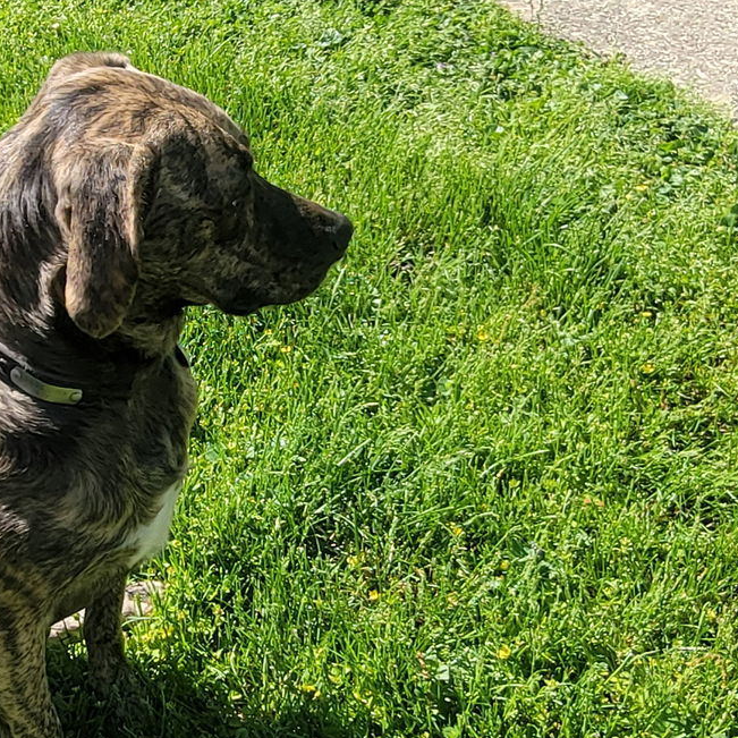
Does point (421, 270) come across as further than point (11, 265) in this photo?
Yes

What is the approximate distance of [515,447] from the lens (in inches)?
126

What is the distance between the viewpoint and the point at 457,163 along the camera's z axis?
3950mm

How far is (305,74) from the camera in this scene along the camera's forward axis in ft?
14.5

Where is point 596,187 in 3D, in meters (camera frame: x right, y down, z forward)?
(0.63, -0.51, 3.95)

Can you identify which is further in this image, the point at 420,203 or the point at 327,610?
the point at 420,203

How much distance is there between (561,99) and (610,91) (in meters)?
0.17

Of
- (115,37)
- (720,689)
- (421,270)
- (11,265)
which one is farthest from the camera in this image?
(115,37)

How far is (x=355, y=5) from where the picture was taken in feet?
15.7

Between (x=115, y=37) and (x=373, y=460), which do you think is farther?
(x=115, y=37)

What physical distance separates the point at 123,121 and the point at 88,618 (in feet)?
3.52

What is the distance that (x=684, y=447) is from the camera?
3262mm

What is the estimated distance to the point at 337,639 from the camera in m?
2.76

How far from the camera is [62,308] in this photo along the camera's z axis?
202cm

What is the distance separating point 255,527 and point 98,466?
0.91m

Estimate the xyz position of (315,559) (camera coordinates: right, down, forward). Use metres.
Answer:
(-0.12, 0.40, 2.96)

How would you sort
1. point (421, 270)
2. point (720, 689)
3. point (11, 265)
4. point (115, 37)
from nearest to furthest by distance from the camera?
point (11, 265) → point (720, 689) → point (421, 270) → point (115, 37)

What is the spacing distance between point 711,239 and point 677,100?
30.2 inches

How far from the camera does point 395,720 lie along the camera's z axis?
2647 millimetres

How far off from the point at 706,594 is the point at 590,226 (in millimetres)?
1217

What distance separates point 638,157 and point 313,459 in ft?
5.11

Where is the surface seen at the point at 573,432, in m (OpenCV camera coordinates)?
(0.45, 0.14, 3.22)

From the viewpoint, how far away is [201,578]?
9.51ft
